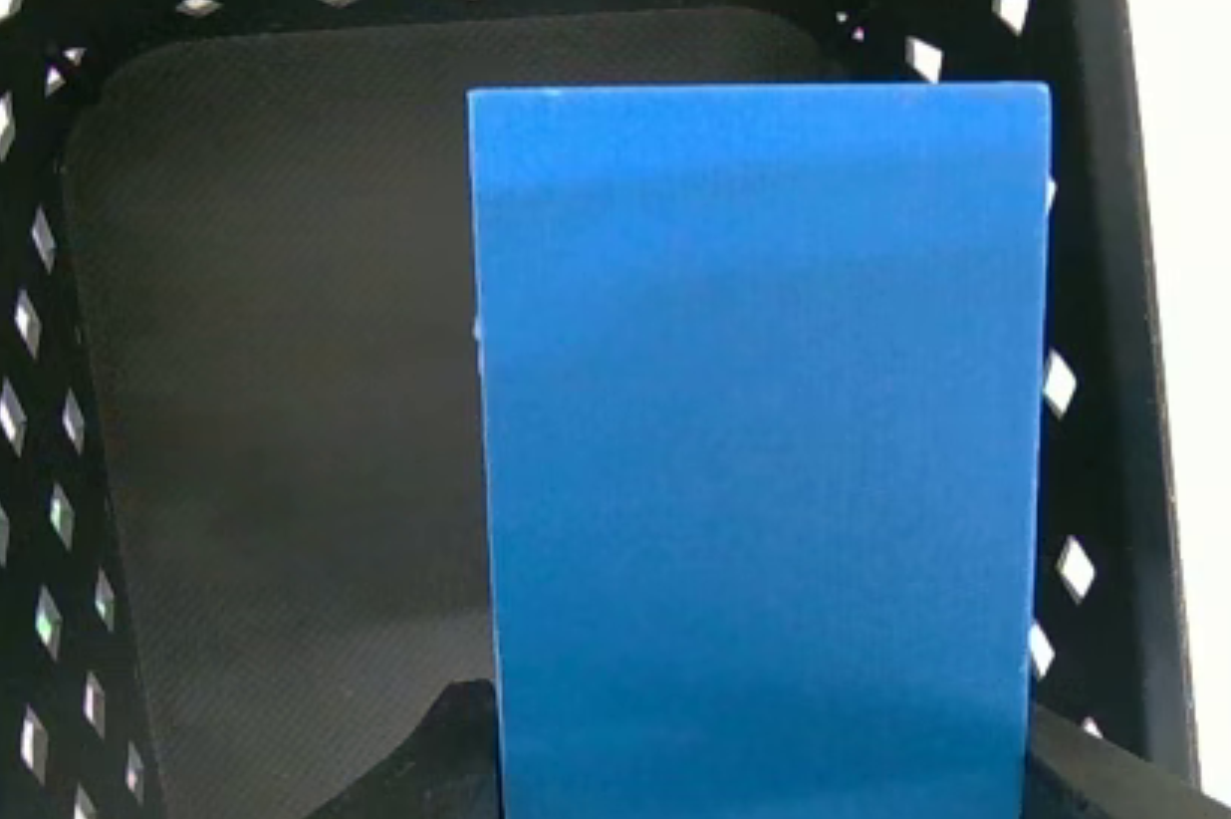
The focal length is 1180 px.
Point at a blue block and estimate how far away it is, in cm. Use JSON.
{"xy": [763, 297], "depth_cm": 8.1}
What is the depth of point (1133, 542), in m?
0.14
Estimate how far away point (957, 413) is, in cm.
8.3
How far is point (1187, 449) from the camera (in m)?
0.20
